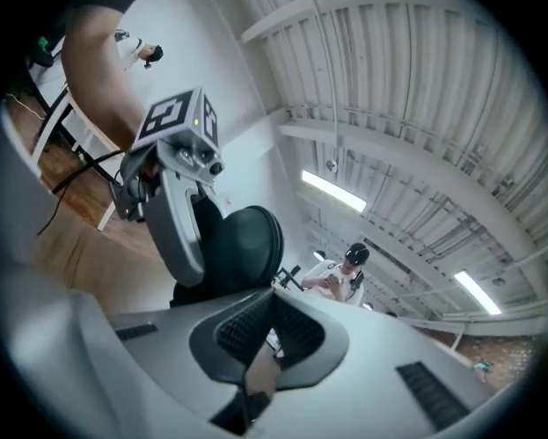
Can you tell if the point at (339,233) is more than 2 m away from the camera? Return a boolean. True
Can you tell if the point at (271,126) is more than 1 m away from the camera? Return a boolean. True
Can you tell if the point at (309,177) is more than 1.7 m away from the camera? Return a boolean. True
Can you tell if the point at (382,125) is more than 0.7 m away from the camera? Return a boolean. True
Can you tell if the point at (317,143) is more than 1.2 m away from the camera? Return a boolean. True
